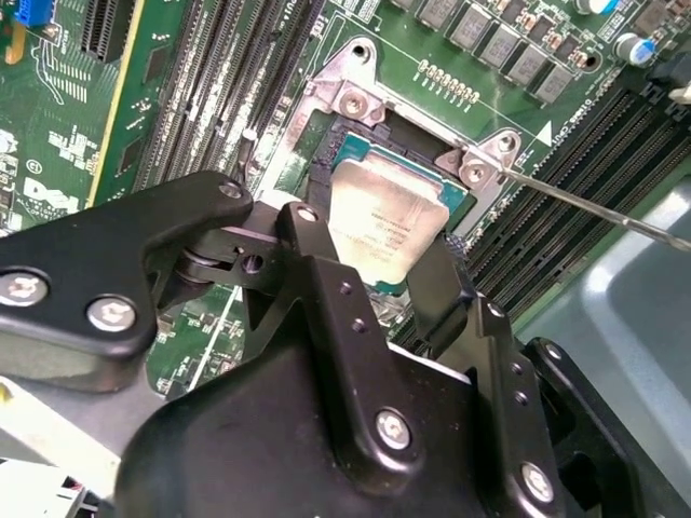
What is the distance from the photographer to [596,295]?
0.541 ft

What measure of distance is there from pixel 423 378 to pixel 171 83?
0.113m

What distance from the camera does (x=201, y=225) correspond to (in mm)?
94

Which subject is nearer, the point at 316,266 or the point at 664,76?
the point at 316,266

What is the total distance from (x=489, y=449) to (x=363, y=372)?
0.086 ft

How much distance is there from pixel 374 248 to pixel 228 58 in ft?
0.250

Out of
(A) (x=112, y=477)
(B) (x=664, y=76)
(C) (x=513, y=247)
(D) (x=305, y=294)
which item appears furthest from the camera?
(C) (x=513, y=247)

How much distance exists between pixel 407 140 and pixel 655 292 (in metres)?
0.100

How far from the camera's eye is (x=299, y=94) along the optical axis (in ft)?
0.437

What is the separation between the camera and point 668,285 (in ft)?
0.467

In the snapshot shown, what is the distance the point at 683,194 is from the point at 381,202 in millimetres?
107

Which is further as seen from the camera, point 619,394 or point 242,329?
point 242,329

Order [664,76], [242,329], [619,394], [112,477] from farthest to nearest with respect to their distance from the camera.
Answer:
1. [242,329]
2. [619,394]
3. [664,76]
4. [112,477]

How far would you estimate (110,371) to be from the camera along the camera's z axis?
0.061m

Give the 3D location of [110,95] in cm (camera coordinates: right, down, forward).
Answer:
(-7.4, -5.2, 13.5)

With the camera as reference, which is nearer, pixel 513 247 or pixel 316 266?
pixel 316 266

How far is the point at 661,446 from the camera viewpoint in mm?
123

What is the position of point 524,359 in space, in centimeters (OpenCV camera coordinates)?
(4.1, 2.4, 9.8)

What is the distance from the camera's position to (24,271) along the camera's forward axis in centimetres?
6.2

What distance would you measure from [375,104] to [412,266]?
58mm

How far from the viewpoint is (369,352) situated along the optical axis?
74mm

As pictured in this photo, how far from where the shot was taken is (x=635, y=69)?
0.413 ft

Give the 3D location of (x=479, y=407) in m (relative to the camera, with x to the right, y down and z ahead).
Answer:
(0.027, 0.030, 0.084)
